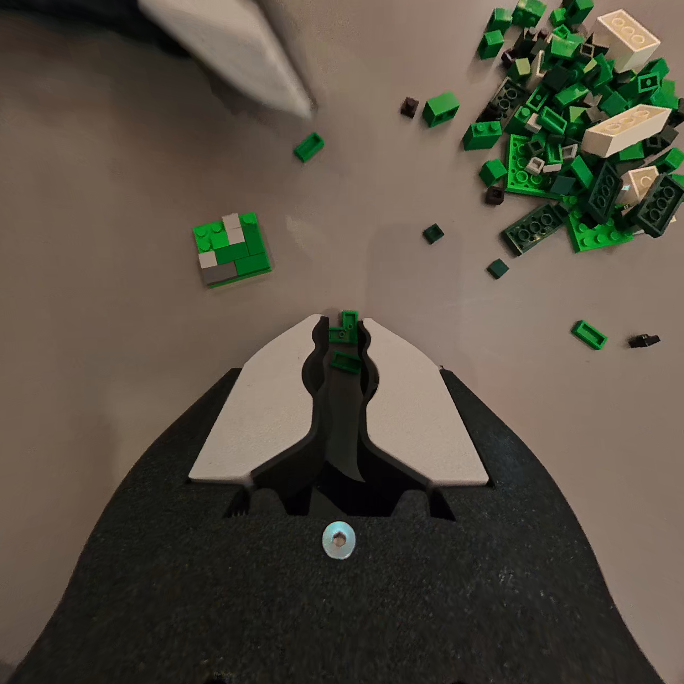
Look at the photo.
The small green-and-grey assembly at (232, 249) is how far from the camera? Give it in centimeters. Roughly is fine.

about 14cm

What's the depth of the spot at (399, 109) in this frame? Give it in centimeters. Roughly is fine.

about 16cm

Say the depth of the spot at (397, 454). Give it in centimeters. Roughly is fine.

about 7cm

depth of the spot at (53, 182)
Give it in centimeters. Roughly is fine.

about 15cm

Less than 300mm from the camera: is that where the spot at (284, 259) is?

yes

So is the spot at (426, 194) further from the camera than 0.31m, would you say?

no

